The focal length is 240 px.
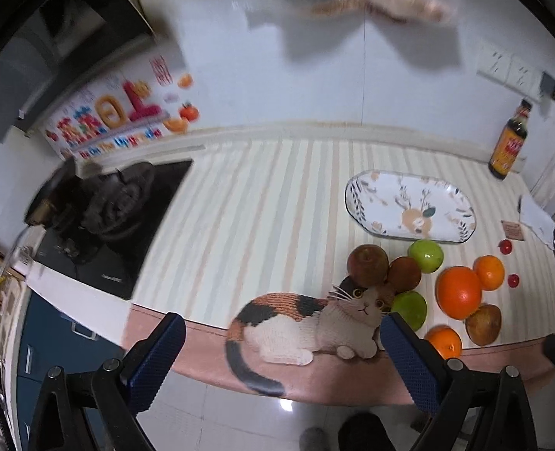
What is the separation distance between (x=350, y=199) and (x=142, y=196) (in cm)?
48.4

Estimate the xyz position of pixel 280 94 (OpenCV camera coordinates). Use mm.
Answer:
(5, -295, 475)

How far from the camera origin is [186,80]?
1.504ft

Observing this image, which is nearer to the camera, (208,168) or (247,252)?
(247,252)

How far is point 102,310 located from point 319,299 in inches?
17.34

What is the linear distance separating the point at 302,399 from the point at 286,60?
1.944ft

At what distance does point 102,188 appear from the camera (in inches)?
21.88

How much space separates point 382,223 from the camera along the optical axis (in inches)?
15.22

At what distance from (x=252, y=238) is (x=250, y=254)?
0.03 meters

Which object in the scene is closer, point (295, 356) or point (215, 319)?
point (295, 356)

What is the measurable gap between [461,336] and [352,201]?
11.95 inches

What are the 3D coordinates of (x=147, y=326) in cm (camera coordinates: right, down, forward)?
(-23.4, 17.4, 34.7)

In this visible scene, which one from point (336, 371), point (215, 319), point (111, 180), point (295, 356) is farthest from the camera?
point (111, 180)

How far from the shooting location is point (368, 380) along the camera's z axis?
25.2cm

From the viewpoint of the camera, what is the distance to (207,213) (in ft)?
1.56

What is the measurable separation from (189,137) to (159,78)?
198mm

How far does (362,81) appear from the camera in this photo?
1.333ft

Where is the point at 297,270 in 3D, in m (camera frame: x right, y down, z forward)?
(0.032, 0.072, 0.370)

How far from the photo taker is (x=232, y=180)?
1.709 ft

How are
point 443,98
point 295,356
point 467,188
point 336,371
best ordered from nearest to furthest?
point 336,371
point 295,356
point 443,98
point 467,188

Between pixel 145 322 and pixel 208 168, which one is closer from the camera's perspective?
pixel 145 322

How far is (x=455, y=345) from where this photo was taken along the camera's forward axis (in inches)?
8.55

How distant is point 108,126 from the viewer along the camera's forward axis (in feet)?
1.91
